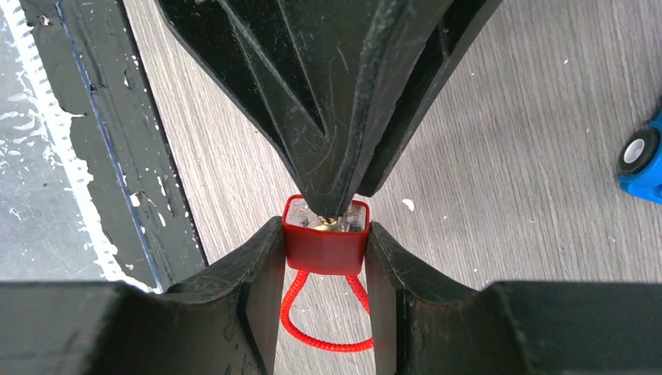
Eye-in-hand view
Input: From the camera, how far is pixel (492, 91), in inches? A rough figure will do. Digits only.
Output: 9
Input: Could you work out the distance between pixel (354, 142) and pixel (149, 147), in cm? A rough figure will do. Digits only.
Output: 28
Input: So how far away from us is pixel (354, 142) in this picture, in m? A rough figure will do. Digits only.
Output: 0.08
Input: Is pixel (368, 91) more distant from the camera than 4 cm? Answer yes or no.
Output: yes
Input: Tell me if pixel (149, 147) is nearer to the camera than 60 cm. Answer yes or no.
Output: yes
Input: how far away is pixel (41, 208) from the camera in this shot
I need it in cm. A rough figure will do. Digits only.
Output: 36
